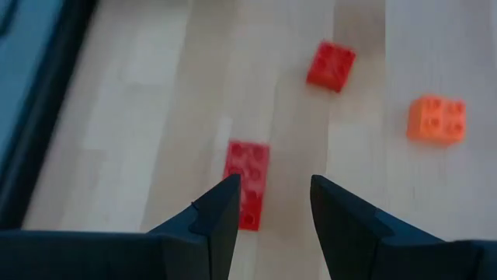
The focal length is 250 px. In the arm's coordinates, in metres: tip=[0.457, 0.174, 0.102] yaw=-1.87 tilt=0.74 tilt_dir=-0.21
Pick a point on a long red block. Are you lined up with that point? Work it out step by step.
Long red block: pixel (248, 180)
Spot straight below the gripper: (274, 212)
Error right in the picture ≈ -0.019 m
Error up in the picture ≈ 0.019 m
Picture right, in the arm's axes = (cos(yaw), sin(yaw)) = (cos(-1.87), sin(-1.87)) = (-0.295, -0.956)
Picture up, in the arm's axes = (-sin(yaw), cos(yaw)) = (0.956, -0.295)
Move = error right × picture right + error up × picture up = -0.019 × (-0.295, -0.956) + 0.019 × (0.956, -0.295) = (0.024, 0.013) m
Goal = tip + move = (0.457, 0.174) + (0.024, 0.013) = (0.481, 0.187) m
Length of the move = √(0.024² + 0.013²) = 0.027 m
Lined up (within 0.02 m)? 0.027 ≥ 0.02, so no
